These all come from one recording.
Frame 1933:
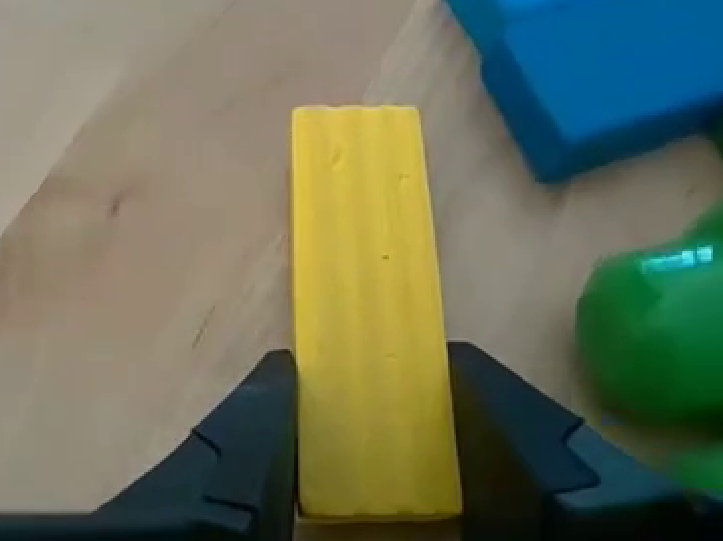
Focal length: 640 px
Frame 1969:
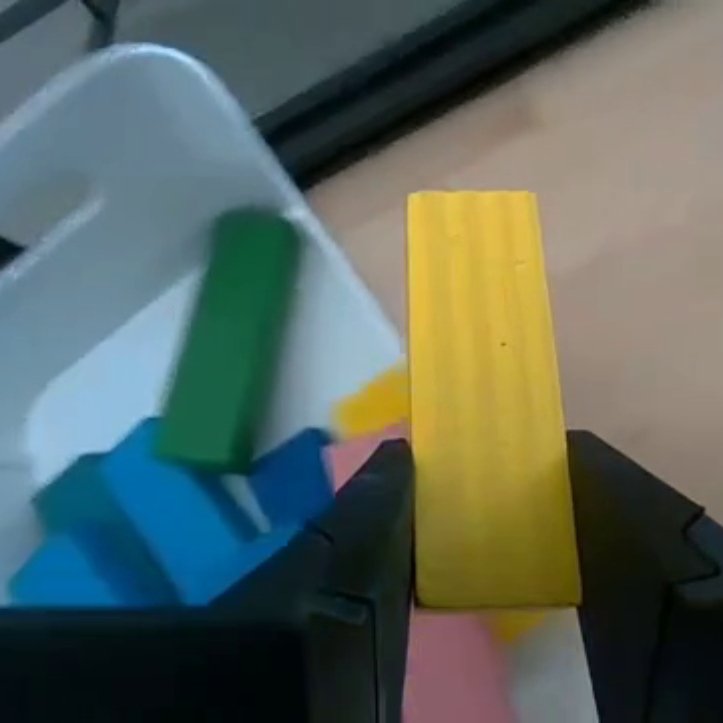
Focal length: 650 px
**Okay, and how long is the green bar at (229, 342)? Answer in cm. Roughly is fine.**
around 8 centimetres

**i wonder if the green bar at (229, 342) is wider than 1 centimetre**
yes

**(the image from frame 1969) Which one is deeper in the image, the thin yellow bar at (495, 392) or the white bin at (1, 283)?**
the white bin

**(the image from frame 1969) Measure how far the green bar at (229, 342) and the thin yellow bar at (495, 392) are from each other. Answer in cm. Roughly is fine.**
around 11 centimetres

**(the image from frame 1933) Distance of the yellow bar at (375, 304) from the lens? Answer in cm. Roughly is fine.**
around 10 centimetres

